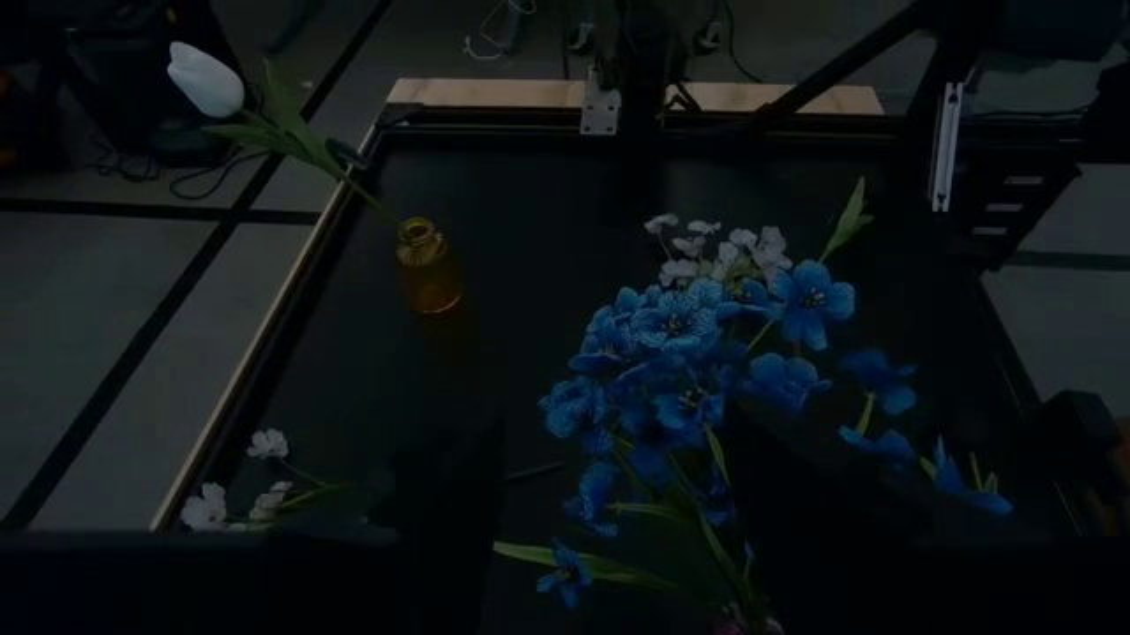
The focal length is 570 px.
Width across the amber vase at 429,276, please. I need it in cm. Approx. 5.5 centimeters
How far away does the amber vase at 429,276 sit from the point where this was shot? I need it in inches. Approx. 22.8 inches
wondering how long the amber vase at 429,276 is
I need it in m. Approx. 0.100 meters
